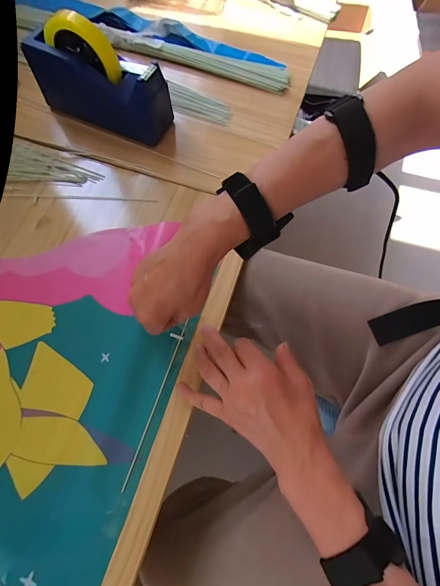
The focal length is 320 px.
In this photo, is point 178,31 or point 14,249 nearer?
point 14,249

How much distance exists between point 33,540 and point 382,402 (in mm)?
392

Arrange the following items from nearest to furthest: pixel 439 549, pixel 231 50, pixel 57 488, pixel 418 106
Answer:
pixel 418 106 → pixel 439 549 → pixel 57 488 → pixel 231 50

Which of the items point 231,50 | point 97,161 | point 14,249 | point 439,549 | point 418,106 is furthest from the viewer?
point 231,50

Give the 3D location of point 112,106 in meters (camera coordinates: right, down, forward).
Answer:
(-0.157, -0.272, 0.460)

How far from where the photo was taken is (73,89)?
0.467 meters

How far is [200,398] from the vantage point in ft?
1.098

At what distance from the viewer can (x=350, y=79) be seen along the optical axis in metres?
1.183

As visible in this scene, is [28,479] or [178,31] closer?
[28,479]

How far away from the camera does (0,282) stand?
413 mm

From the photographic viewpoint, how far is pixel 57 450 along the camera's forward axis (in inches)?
13.63

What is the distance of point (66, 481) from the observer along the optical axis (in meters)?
0.338

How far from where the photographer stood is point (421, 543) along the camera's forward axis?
0.846 feet

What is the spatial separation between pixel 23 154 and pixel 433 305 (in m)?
0.603

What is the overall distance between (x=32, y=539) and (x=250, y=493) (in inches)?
9.56

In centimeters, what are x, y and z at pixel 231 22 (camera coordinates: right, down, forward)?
(2.3, -52.8, 61.5)

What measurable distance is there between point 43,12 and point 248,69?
40.1 centimetres

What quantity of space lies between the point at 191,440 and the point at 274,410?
31.9 cm

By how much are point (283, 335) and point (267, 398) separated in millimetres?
140

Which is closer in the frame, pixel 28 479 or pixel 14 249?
pixel 28 479

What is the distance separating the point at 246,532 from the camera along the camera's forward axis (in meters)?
0.378

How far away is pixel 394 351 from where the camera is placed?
367mm

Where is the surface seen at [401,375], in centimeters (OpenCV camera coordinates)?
(20.4, 9.3, 35.9)
